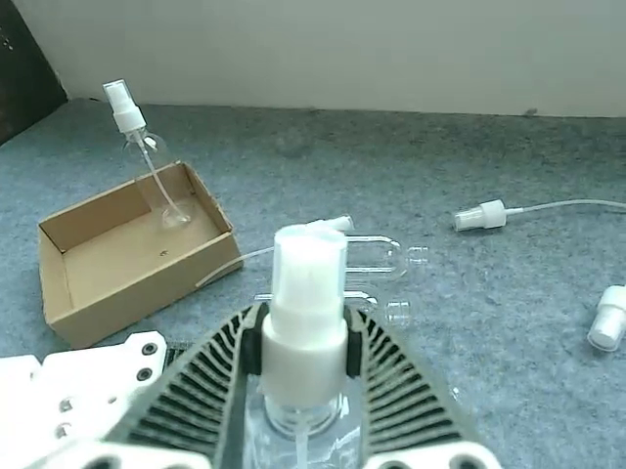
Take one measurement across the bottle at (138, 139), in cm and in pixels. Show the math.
Actual size ≈ 14.6 cm
Edges: (110, 82), (181, 225)
Size in the image = √((181 - 110)² + (225 - 82)²) = 160 px
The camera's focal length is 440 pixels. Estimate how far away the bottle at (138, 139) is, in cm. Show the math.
Distance = focal length × actual size / size in the image = 440 × 14.6 / 160 = 40.1 cm
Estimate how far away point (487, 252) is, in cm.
36.1
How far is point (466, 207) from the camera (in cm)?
40.2
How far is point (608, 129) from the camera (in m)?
0.445
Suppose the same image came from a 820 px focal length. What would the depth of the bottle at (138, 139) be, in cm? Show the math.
Distance = focal length × actual size / size in the image = 820 × 14.6 / 160 = 74.8 cm
